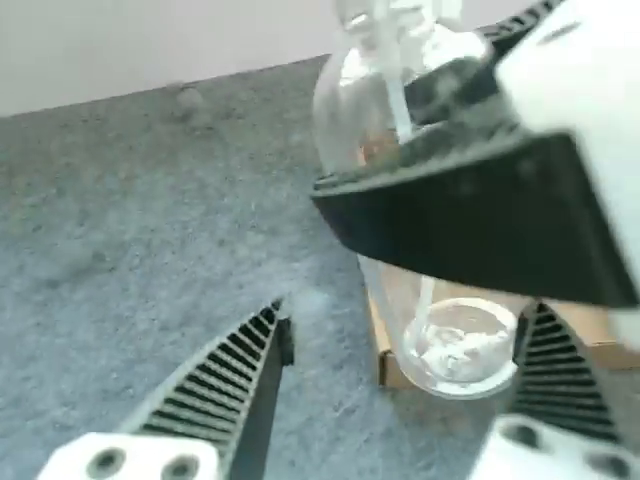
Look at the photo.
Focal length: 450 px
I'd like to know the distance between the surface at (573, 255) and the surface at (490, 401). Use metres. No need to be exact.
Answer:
About 0.18 m
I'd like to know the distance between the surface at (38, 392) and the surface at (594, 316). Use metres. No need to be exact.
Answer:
About 0.30 m
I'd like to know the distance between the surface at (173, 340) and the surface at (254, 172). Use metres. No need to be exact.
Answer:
About 0.14 m
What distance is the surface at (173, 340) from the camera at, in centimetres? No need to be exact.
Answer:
About 25 cm
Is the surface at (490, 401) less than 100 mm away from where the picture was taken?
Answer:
No
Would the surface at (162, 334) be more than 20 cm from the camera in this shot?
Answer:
Yes
